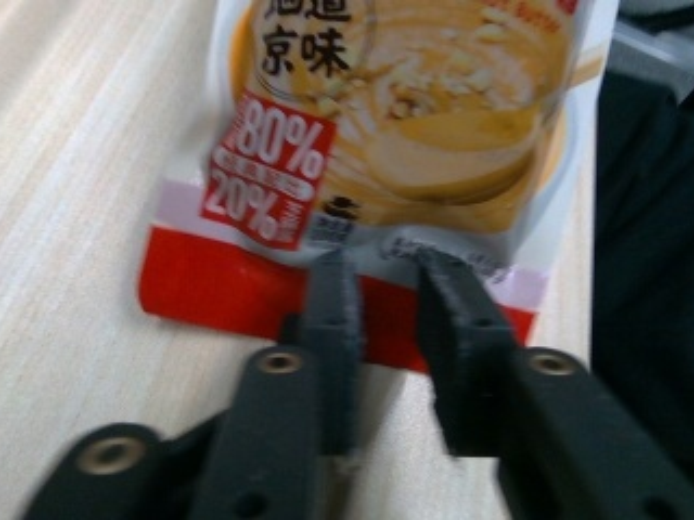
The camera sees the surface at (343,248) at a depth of 10 cm.
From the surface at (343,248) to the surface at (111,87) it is 8 cm.
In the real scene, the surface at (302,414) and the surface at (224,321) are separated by 5 cm, point to point.
